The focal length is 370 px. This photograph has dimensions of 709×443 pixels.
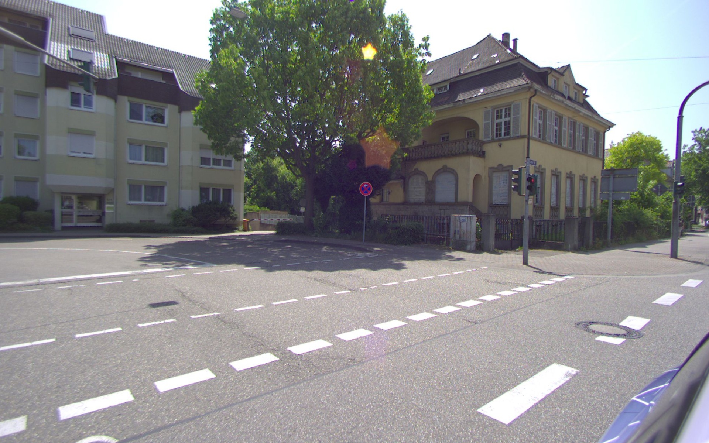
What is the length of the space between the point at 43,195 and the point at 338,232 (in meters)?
20.7

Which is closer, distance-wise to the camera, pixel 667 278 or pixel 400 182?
pixel 667 278

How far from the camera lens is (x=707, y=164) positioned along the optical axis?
49791mm

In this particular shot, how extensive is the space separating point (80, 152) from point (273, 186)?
29694 millimetres

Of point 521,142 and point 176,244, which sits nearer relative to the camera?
point 176,244

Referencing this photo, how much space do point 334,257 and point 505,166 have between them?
49.3ft

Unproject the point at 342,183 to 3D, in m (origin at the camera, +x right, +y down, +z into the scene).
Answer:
(-0.36, -1.72, 19.35)

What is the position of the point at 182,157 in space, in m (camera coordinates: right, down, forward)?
(-11.96, -4.12, 26.26)

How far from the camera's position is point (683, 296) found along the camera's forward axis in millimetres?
7203

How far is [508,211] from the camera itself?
76.1ft

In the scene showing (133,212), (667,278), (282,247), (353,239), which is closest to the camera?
(667,278)

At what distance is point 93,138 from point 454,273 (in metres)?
23.6

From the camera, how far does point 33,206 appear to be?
23.0 m

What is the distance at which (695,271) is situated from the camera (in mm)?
11115

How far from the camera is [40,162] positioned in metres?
24.8

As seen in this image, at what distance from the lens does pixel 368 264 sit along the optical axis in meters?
11.5

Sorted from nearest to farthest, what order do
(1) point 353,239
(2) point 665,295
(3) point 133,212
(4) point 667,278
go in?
(2) point 665,295, (4) point 667,278, (1) point 353,239, (3) point 133,212

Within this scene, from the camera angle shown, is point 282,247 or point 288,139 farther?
point 288,139

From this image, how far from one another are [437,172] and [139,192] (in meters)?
20.6

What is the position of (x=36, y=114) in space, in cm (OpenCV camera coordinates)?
(-2106, -664, 2467)

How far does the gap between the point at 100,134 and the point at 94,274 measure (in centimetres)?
1746

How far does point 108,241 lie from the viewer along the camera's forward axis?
18.1 meters

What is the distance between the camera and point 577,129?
25965 millimetres
